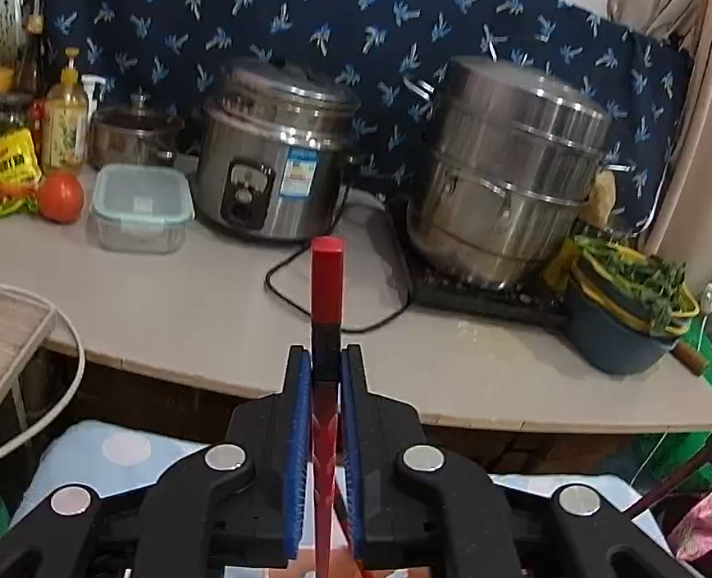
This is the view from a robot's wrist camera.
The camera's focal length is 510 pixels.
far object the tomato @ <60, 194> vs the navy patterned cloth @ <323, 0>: navy patterned cloth
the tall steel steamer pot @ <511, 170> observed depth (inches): 25.9
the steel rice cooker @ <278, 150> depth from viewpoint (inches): 27.3
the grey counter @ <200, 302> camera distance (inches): 24.4
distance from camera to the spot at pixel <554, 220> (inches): 27.8
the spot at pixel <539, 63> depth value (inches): 36.3
